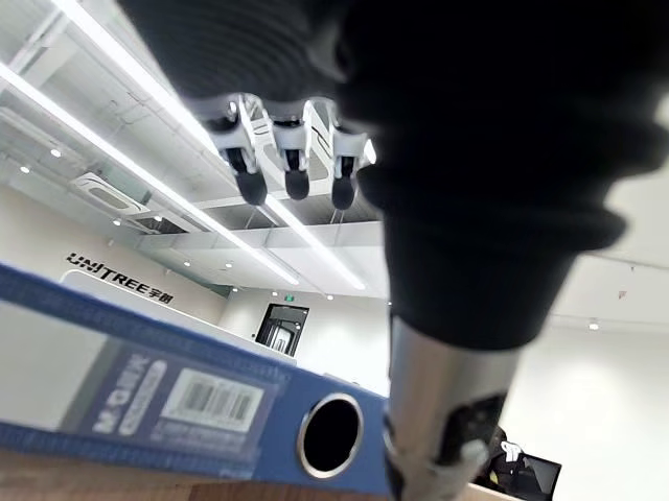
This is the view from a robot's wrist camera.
Q1. How long would a straight line from the surface at (26, 288) to the surface at (222, 146) be?
A1. ~8.6cm

Q2. Does the surface at (409, 262) fall at a range of less than 4.1cm from the camera?
A2. no

Q3. Tell me how far into the scene the surface at (222, 146) sits, measured from the camera.
A3. ~13.8cm

Q4. Estimate the depth separation of the surface at (287, 162) relative to the surface at (174, 39).
A4. ~11.5cm

